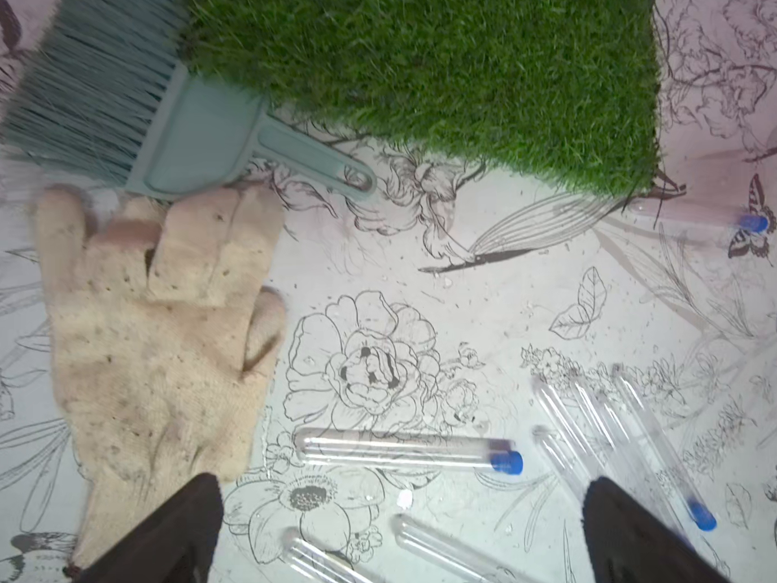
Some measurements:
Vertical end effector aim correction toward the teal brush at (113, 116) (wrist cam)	up
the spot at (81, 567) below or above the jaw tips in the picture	below
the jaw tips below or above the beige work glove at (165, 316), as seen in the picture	below
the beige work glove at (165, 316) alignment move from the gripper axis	left by 0.134 m, down by 0.024 m
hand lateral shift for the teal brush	left by 0.163 m
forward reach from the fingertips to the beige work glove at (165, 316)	0.120 m
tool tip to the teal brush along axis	0.166 m
